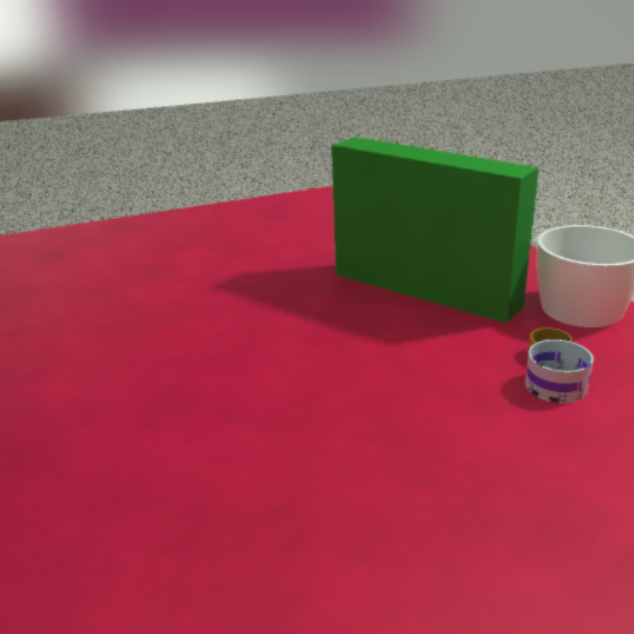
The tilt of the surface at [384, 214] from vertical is 0°.
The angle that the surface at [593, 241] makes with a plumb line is 5°.
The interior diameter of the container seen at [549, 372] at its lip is 1.9 inches.
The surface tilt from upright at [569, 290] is 9°.
